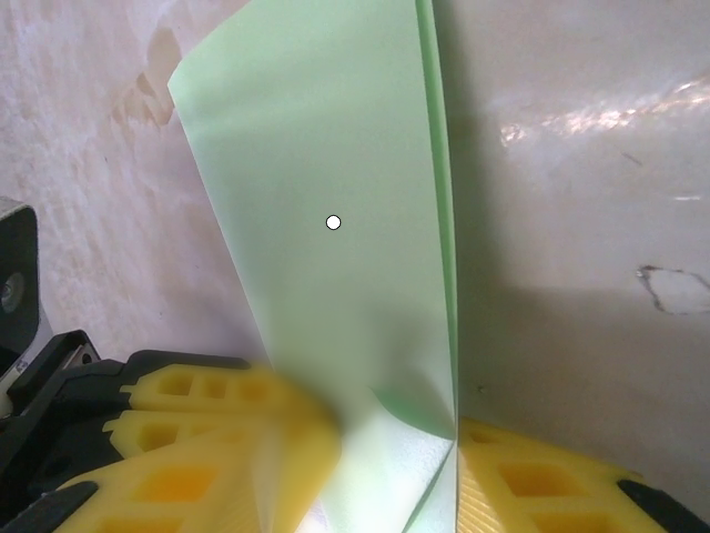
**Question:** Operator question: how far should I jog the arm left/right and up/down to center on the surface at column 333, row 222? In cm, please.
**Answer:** 0.6 cm left / 3.5 cm up

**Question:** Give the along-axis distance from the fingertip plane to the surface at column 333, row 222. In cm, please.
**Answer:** 3.6 cm

